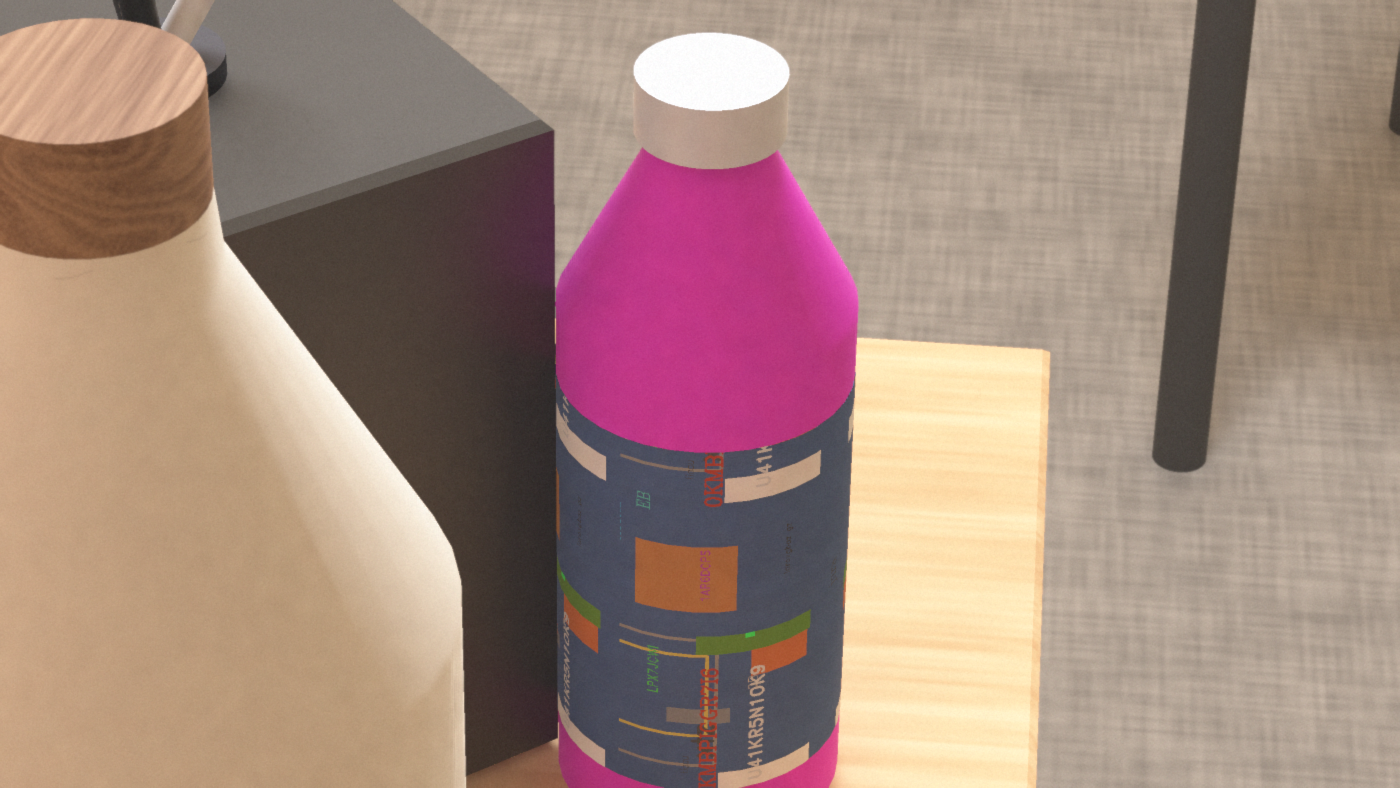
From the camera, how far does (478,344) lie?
2.556 ft

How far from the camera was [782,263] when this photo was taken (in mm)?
759

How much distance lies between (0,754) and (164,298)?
5.9 cm

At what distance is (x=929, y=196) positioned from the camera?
2224 mm

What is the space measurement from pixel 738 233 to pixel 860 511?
0.596 feet

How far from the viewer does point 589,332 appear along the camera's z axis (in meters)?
0.77

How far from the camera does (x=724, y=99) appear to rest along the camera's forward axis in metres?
0.74

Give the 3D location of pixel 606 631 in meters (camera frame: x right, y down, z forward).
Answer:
(-0.019, 0.049, 0.801)

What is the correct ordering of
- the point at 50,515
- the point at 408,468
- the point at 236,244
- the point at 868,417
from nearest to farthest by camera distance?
the point at 50,515 < the point at 236,244 < the point at 408,468 < the point at 868,417

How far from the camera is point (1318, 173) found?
225.1 centimetres

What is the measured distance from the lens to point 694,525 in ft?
2.55

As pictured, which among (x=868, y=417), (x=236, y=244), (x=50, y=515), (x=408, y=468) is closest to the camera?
(x=50, y=515)

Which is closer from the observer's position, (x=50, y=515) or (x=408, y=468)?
(x=50, y=515)

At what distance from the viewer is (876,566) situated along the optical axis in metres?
0.91

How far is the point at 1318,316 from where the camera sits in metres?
2.13

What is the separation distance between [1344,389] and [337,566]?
1630 mm

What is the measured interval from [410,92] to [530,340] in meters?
0.06

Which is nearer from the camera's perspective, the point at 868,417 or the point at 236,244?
the point at 236,244

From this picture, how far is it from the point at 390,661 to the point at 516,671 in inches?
13.44

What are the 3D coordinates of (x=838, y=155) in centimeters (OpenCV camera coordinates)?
(8.0, -13.8, 225.9)

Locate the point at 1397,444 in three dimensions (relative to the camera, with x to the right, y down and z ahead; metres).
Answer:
(0.362, 0.026, 2.028)

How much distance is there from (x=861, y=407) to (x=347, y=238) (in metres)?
0.24
